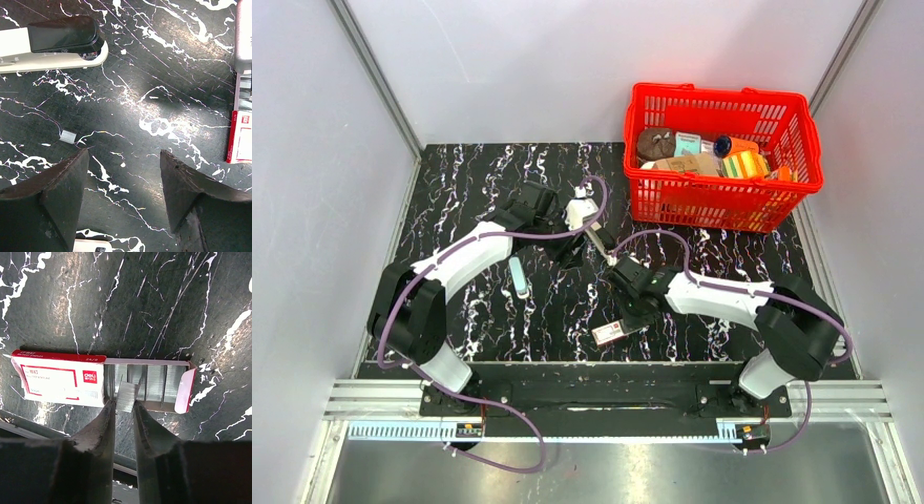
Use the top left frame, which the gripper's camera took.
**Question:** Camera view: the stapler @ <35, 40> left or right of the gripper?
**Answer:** left

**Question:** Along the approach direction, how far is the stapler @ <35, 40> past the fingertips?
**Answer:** roughly 9.5 cm

